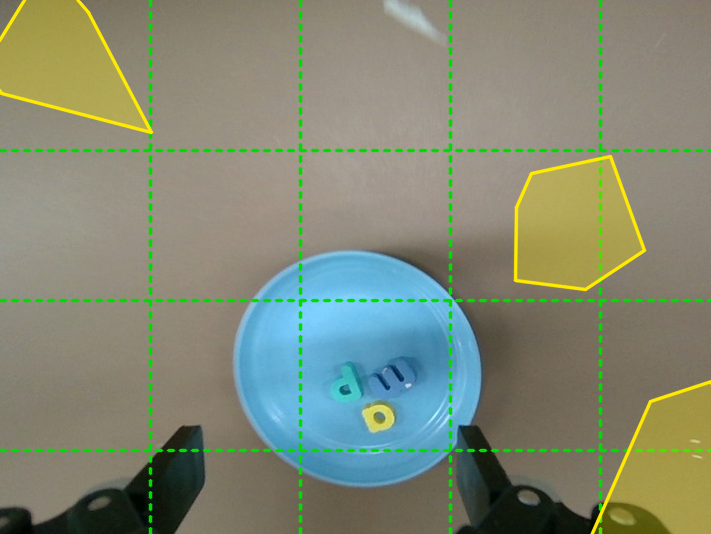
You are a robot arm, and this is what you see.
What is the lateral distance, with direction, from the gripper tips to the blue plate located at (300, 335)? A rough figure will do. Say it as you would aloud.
four centimetres to the left

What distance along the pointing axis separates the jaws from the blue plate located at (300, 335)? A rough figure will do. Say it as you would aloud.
twenty centimetres

